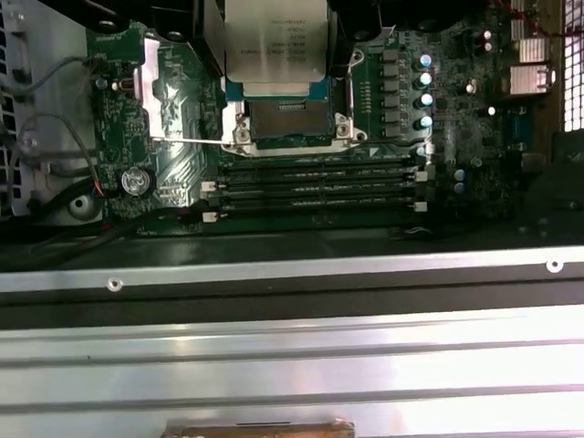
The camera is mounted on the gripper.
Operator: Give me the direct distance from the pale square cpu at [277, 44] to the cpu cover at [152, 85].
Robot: About 10.0 cm
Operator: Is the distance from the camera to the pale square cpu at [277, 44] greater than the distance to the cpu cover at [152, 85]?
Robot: Nope
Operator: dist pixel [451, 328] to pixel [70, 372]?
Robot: About 31.3 cm
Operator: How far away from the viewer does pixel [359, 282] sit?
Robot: About 11.2 cm
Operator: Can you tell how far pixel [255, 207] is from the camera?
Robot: About 25.8 cm
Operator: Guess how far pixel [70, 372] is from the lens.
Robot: About 29.4 cm
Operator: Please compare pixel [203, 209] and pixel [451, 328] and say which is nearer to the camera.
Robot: Pixel [203, 209]
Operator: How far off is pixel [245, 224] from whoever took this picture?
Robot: About 25.9 cm
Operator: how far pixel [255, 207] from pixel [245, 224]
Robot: About 1.4 cm
